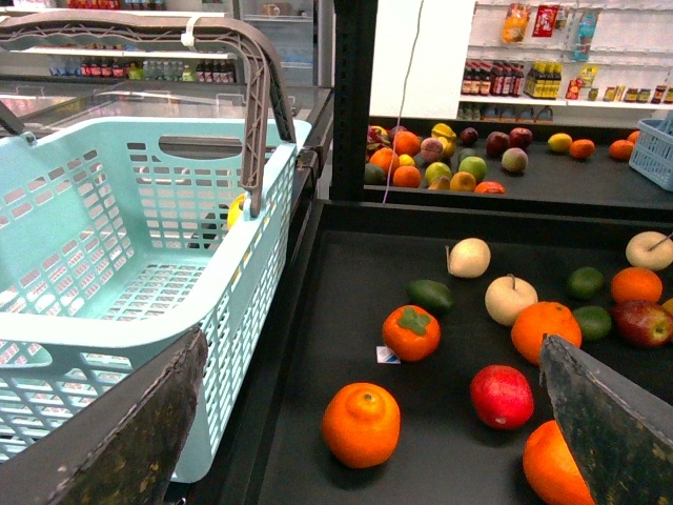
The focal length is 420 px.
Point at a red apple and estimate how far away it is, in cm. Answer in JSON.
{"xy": [644, 321], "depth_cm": 66.4}
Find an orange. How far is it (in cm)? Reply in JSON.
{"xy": [361, 418], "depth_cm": 45.7}
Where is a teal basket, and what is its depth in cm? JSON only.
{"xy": [120, 253], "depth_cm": 54.0}
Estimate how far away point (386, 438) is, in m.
0.459
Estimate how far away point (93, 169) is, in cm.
48.8
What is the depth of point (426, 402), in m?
0.567
